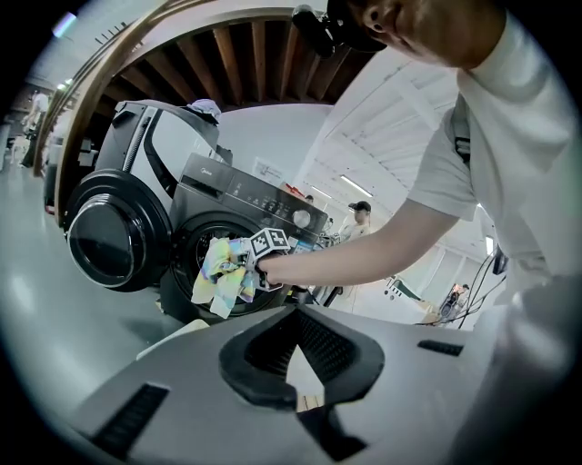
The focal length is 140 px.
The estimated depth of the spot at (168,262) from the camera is 43.9 centimetres.
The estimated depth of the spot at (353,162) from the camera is 267.8 centimetres.
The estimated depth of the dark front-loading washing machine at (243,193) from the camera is 45.4 centimetres.
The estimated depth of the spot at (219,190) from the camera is 44.1 centimetres.
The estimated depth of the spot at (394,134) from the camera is 148.3 centimetres.
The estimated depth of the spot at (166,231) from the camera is 40.0 centimetres.
